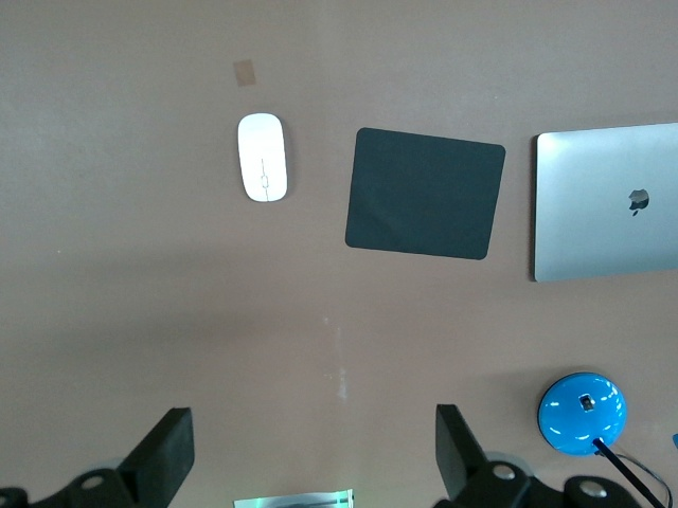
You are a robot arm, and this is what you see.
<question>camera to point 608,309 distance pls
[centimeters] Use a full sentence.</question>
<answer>From the viewpoint of this photo, point 608,309 is 62.6 cm away.</answer>
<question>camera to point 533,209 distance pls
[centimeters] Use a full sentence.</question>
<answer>From the viewpoint of this photo, point 533,209 is 58.3 cm away.</answer>
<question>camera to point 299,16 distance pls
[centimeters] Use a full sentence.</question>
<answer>From the viewpoint of this photo, point 299,16 is 51.1 cm away.</answer>
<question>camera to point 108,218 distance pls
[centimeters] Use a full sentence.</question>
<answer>From the viewpoint of this photo, point 108,218 is 54.9 cm away.</answer>
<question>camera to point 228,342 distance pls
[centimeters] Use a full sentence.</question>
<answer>From the viewpoint of this photo, point 228,342 is 59.8 cm away.</answer>
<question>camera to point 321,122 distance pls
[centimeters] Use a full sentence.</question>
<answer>From the viewpoint of this photo, point 321,122 is 54.0 cm away.</answer>
